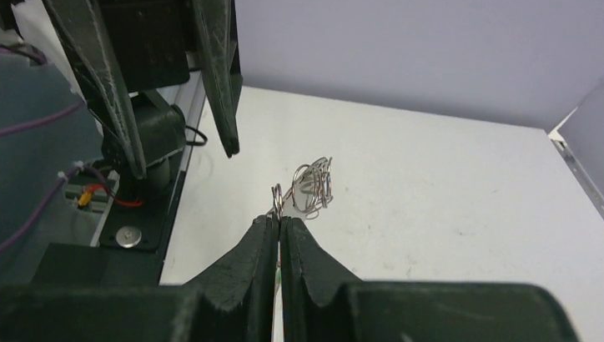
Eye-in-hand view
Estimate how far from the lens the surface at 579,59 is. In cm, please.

68.4

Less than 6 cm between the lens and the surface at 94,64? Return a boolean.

False

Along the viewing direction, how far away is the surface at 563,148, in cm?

77.4

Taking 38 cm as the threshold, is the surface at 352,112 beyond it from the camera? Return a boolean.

True

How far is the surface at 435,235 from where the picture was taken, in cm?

53.8

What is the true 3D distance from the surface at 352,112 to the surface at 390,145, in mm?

100

